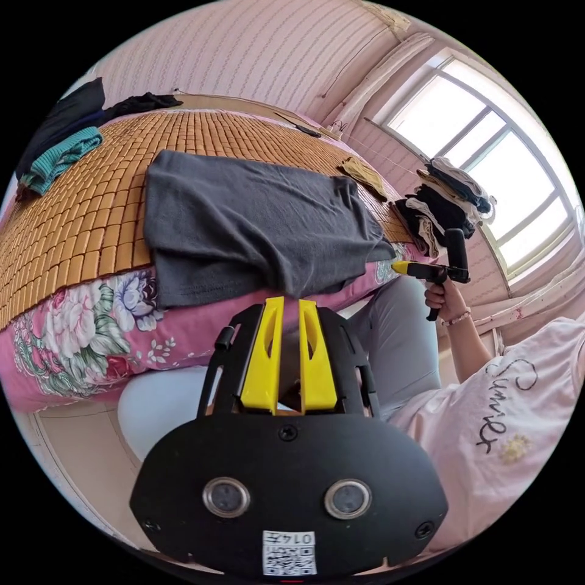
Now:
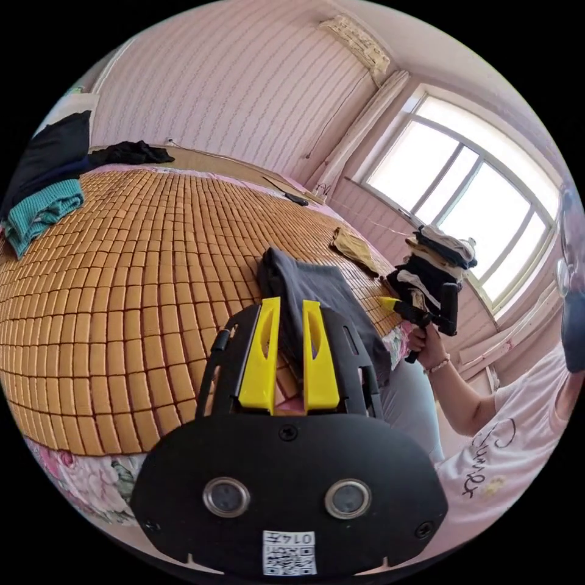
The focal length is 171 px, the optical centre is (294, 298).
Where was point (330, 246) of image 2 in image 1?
[338, 167]
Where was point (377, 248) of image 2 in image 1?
[395, 190]
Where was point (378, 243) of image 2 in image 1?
[397, 184]
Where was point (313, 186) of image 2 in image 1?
[329, 124]
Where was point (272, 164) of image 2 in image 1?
[285, 103]
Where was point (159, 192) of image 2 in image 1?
[172, 124]
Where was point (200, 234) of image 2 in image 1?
[209, 146]
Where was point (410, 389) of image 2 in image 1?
[408, 304]
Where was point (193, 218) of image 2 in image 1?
[203, 137]
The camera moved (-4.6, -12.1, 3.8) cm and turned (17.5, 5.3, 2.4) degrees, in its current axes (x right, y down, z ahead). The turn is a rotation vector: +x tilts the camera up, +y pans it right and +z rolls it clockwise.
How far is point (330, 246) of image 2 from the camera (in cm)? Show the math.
In image 1: (338, 167)
Lens distortion: too large to triangulate
Estimated depth ≈ 64.8 cm
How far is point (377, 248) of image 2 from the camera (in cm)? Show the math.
In image 1: (395, 190)
Lens distortion: too large to triangulate
Estimated depth ≈ 160.1 cm
